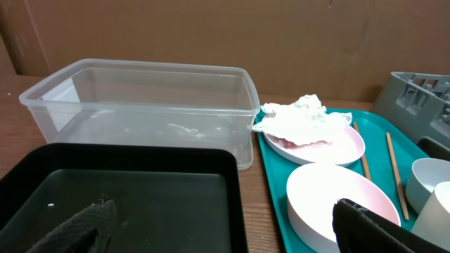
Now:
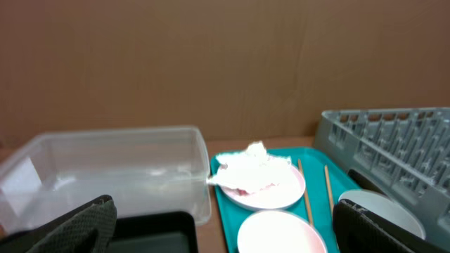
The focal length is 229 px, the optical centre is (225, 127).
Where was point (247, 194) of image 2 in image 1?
[294, 147]
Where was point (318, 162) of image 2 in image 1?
[379, 128]
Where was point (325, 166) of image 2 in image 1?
[387, 133]
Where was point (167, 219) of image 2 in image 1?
[206, 156]
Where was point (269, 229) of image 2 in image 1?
[322, 184]
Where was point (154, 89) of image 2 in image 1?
[200, 28]
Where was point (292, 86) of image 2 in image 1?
[359, 37]
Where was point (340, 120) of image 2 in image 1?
[414, 83]
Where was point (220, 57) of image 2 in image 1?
out of view
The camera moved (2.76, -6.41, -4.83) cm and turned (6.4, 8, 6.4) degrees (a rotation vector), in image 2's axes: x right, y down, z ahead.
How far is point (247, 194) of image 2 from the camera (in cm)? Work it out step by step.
Match in image 1: (294, 147)
Lens distortion: small
Corrected for the turn = (294, 147) rotated by (-6.4, -8, -6.4) degrees = (264, 166)
Shift in y = 166 − 194 = -28 px
Pixels from centre = 166 − 127 = 39 px
Depth = (focal length × move down − pixels from centre × move ahead) ÷ shift = (229 × (-6.41) − 39 × (-4.83)) ÷ (-28) = (-1467.89 − (-188.37)) ÷ (-28) = -1279.52 ÷ (-28) = 45.7 cm
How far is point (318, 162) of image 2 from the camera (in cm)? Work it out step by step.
Match in image 1: (379, 128)
Lens distortion: small
Corrected for the turn = (379, 128) rotated by (-6.4, -8, -6.4) degrees = (337, 138)
Shift in y = 138 − 162 = -24 px
Pixels from centre = 138 − 127 = 11 px
Depth = (focal length × move down − pixels from centre × move ahead) ÷ shift = (229 × (-6.41) − 11 × (-4.83)) ÷ (-24) = (-1467.89 − (-53.13)) ÷ (-24) = -1414.76 ÷ (-24) = 58.9 cm
